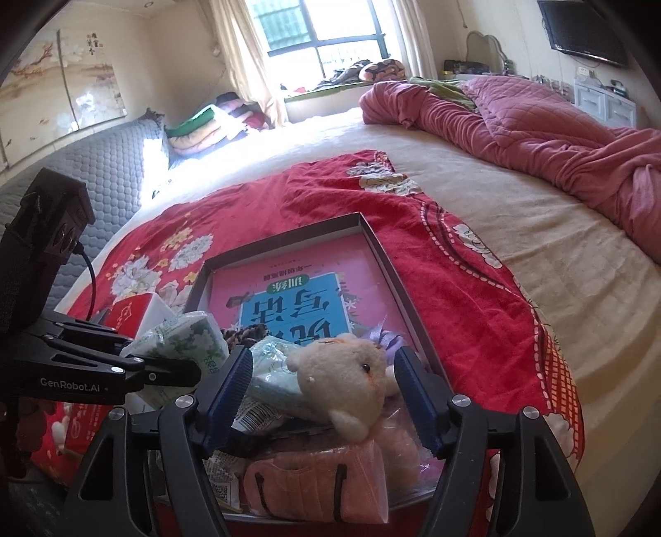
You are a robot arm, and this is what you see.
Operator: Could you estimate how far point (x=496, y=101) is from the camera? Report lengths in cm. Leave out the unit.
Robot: 46.4
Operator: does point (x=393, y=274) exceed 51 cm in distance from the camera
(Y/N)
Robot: N
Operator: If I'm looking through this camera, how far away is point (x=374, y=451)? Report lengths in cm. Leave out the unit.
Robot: 10.0
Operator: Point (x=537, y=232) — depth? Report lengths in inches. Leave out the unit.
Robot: 9.7
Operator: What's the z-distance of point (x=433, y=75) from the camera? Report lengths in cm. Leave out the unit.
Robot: 192.7
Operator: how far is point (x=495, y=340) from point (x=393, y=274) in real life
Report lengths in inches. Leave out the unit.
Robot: 4.3
